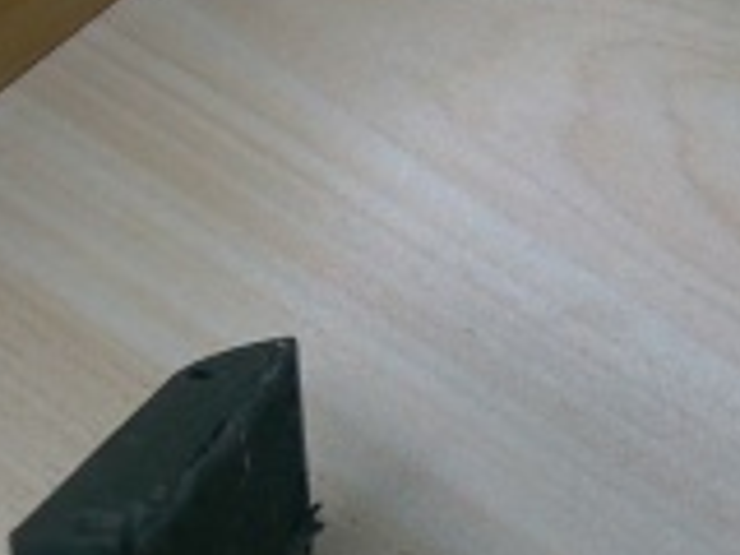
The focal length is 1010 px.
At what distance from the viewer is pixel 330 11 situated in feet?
0.491

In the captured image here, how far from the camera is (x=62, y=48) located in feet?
0.502

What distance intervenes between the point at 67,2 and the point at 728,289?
9.8cm

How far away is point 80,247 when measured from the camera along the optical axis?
133mm

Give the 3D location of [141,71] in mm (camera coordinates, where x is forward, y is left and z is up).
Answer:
(148, 30, 28)

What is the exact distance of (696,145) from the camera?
12.7 centimetres

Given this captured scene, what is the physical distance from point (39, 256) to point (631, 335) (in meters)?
0.073

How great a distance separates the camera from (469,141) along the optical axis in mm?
133

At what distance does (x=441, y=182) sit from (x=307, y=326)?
26mm

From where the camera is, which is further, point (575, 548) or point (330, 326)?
point (330, 326)

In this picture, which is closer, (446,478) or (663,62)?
(446,478)

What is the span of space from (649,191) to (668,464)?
0.122 ft

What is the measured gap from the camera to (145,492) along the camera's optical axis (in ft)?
0.219

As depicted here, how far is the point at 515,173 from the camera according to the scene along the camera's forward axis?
0.422 ft

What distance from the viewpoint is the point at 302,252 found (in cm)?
12.7

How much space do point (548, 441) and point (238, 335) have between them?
0.126ft

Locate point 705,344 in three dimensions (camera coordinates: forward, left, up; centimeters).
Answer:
(11.1, -3.8, -0.8)

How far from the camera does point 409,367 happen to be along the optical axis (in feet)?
0.379

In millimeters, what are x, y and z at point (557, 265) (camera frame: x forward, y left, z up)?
(120, -23, 1)
